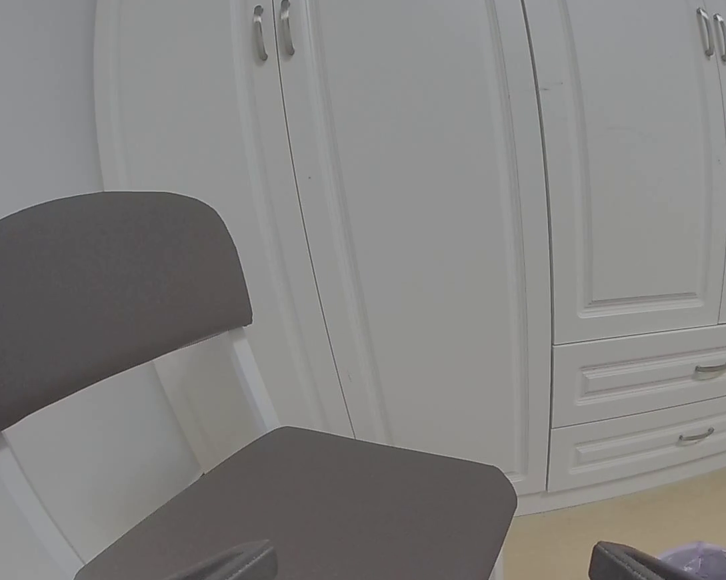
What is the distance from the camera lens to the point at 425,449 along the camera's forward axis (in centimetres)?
63.2

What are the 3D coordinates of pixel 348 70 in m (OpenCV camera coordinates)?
(-0.034, -0.354, 0.535)

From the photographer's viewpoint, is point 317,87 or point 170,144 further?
point 170,144

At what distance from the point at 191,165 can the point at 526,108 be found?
0.56 meters

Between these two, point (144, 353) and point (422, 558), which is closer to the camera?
point (422, 558)

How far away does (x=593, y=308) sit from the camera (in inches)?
21.10

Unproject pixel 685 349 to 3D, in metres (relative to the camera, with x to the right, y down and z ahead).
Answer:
(0.648, 0.084, 0.508)

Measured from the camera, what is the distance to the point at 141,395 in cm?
83.6

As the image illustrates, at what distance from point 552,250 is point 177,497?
65.9 cm

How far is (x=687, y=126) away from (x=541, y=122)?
296mm

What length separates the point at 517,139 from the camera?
0.51 m

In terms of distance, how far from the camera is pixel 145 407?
837 millimetres

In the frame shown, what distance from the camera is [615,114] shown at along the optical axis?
1.558ft

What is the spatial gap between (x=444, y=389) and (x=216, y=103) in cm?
64.9

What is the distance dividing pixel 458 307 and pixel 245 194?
409mm

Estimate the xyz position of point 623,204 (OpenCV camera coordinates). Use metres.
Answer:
(0.433, -0.173, 0.499)

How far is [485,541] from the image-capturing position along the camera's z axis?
0.21 meters

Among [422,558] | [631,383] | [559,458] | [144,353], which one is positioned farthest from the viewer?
[559,458]

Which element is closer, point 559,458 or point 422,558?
point 422,558

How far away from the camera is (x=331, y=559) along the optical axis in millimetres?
228

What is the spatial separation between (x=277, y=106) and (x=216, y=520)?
1.942 feet

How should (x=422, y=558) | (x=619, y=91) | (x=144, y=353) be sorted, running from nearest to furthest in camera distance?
(x=422, y=558), (x=144, y=353), (x=619, y=91)

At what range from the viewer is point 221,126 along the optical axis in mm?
579
